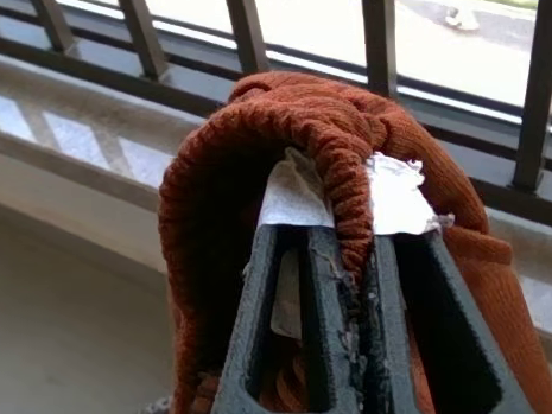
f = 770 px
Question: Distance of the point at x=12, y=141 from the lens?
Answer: 84.8 cm

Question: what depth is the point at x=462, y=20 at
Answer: 57.9 cm

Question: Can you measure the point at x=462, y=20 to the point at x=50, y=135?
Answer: 45.7 cm

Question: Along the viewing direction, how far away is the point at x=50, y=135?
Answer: 82.1 cm

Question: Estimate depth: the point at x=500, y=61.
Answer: 59.8 cm

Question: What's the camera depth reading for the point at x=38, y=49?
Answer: 80.3 cm

